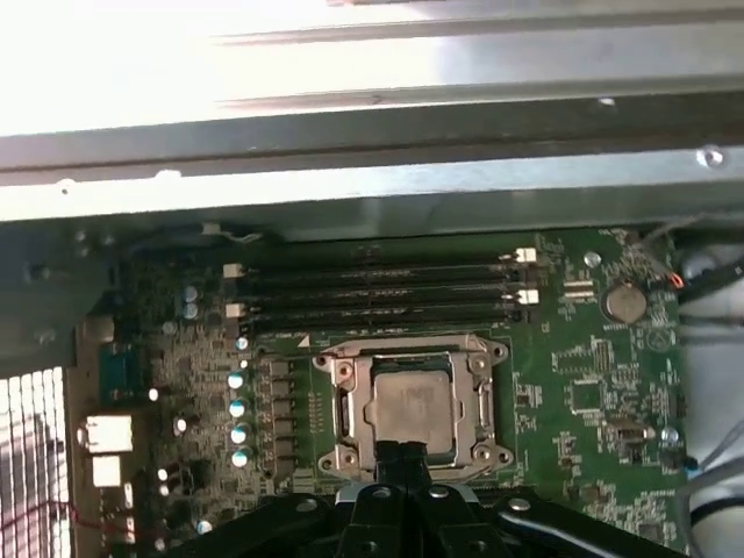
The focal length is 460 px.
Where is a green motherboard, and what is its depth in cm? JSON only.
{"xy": [515, 351], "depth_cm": 24.4}
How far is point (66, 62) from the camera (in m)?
0.279
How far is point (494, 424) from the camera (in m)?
0.242
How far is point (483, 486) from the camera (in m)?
0.243
